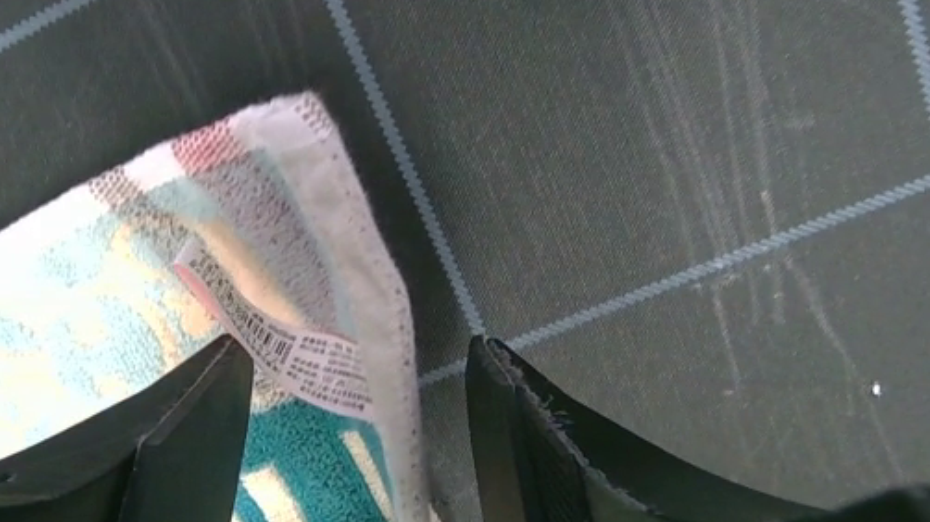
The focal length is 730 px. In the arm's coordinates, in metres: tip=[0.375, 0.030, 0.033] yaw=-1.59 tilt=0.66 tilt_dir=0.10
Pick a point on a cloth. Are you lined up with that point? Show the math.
Cloth: pixel (56, 319)
Going straight down, the gripper lands at: (362, 335)
Offset right in the picture ≈ -0.073 m
Offset up in the picture ≈ 0.000 m
Picture right, in the arm's axes = (cos(yaw), sin(yaw)) = (cos(-1.59), sin(-1.59)) = (-0.019, -1.000)
Picture up, in the arm's axes = (-sin(yaw), cos(yaw)) = (1.000, -0.019)
Move = offset right * picture right + offset up * picture up = -0.073 * (-0.019, -1.000) + 0.000 * (1.000, -0.019) = (0.001, 0.073) m
Target = tip + move = (0.375, 0.030) + (0.001, 0.073) = (0.376, 0.103) m
Length of the move = sqrt(0.001^2 + 0.073^2) = 0.073 m
Lined up (within 0.02 m)? 0.073 >= 0.02, so no
